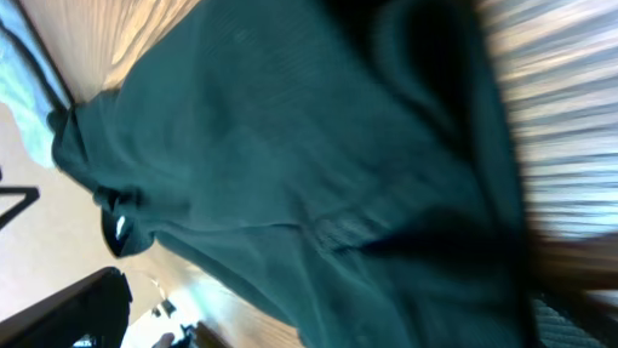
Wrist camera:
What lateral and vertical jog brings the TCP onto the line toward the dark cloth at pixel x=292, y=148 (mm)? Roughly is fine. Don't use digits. Five millimetres left / twenty-six millimetres up
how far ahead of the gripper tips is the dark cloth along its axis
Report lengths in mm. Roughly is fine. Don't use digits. Twenty-five millimetres
